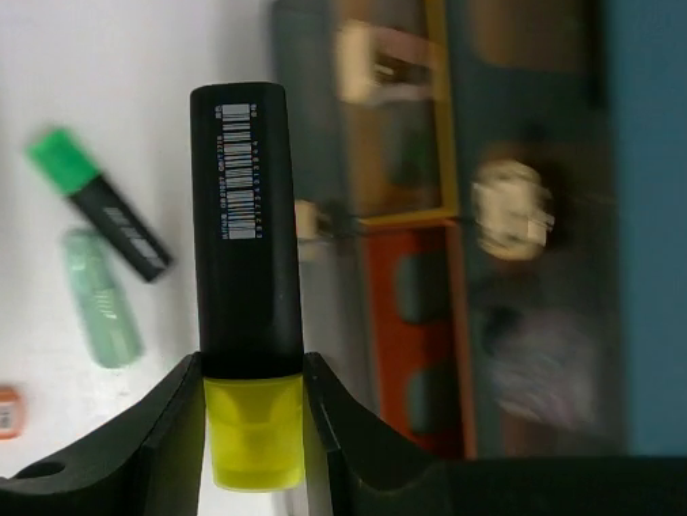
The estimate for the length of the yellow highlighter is 4.1 inches.
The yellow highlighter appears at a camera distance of 5.4 inches.
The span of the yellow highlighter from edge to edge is 1.0 inches.
